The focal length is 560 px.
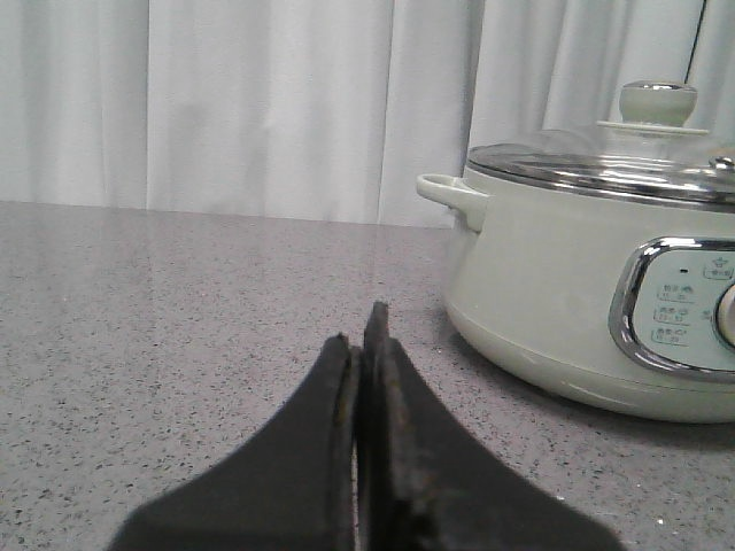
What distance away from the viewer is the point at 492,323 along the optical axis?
34.7 centimetres

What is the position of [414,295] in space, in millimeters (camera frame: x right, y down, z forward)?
(42, 42, 519)

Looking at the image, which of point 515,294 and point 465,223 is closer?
point 515,294

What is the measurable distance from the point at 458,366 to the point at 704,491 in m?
0.154

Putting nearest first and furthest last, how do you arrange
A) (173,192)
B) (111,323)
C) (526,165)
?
1. (526,165)
2. (111,323)
3. (173,192)

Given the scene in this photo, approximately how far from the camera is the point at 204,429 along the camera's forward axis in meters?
0.293

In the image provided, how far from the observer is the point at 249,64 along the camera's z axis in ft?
2.378

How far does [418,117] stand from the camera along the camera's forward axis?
2.474ft

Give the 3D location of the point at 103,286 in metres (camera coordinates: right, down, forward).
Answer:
(-0.226, 0.031, 0.483)

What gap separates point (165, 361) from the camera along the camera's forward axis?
0.362m

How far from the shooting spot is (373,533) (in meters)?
0.079

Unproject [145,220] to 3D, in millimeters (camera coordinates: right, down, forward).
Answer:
(-283, -37, 719)

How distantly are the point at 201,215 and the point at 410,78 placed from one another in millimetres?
335

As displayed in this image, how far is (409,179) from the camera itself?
0.779 meters

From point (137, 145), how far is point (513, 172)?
1.876 ft

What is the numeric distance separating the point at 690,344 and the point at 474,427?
4.62 inches

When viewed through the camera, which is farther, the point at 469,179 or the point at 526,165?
the point at 469,179

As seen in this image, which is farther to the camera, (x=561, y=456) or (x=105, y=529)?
(x=561, y=456)

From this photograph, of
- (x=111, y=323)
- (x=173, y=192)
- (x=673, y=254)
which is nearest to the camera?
(x=673, y=254)

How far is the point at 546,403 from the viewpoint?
0.343 m

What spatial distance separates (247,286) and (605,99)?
56.6 cm

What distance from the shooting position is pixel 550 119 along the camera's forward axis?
76.2 centimetres

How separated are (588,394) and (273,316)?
0.782 feet
